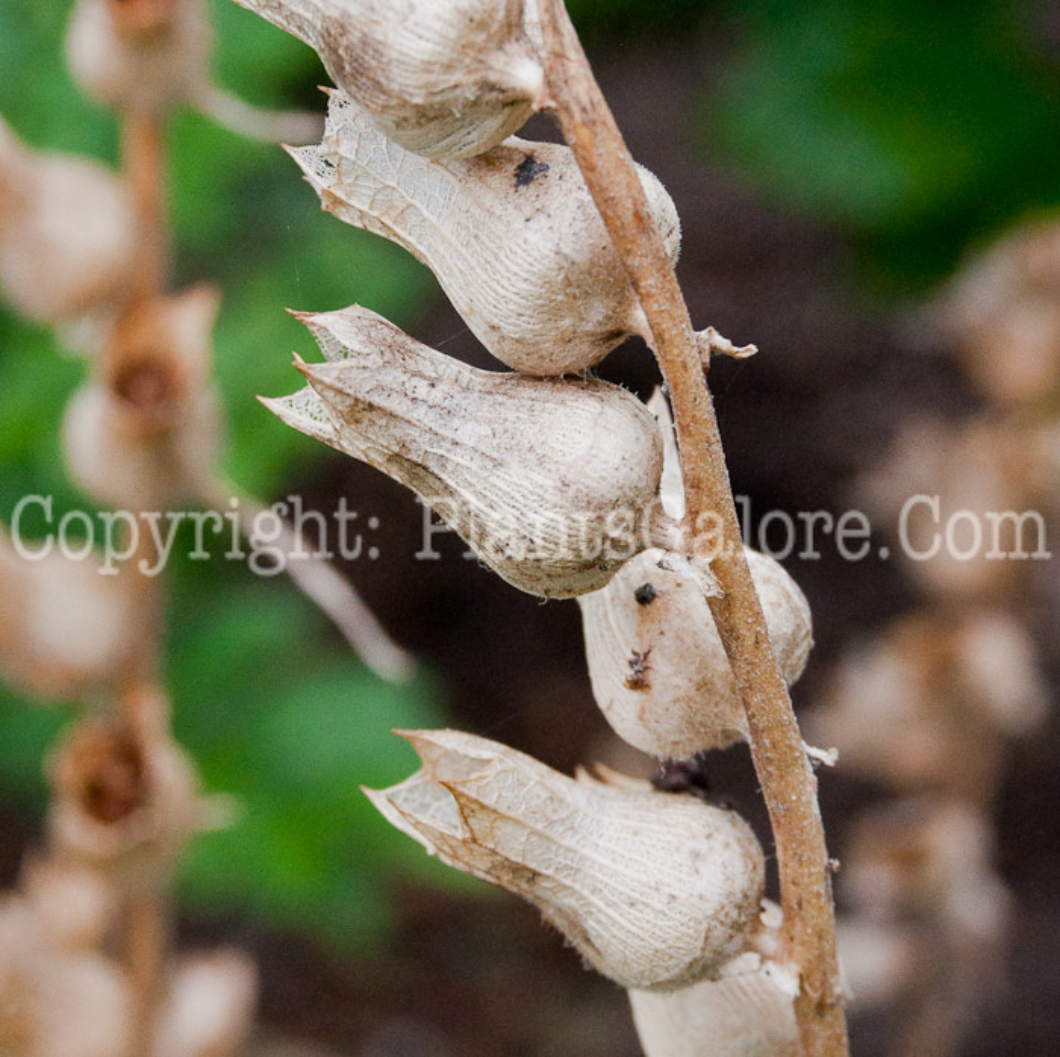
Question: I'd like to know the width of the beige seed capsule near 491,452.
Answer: 1.0 centimetres

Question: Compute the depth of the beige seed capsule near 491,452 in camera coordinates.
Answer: 11.9 centimetres

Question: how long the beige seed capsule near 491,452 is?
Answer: 2.3 centimetres

